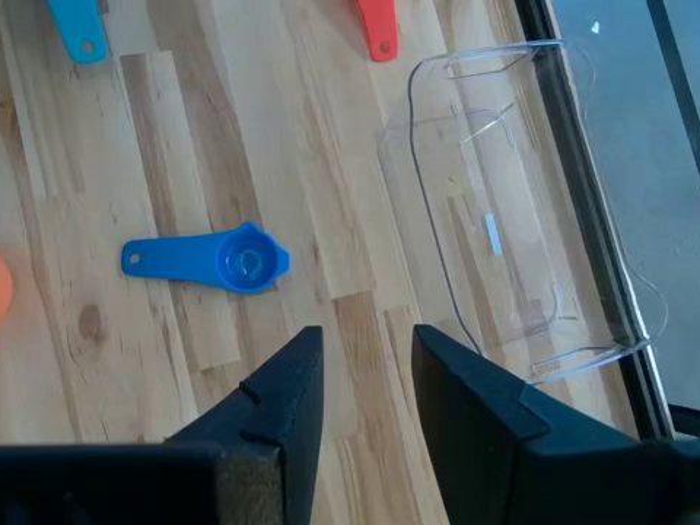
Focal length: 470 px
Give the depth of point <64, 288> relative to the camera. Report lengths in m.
0.368 m.
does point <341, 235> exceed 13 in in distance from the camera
Yes.
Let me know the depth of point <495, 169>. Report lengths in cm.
48.3 cm.
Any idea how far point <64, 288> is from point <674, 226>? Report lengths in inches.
73.1 in.
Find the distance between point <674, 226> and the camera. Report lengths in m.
1.653 m.
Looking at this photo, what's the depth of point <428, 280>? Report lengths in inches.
17.7 in.
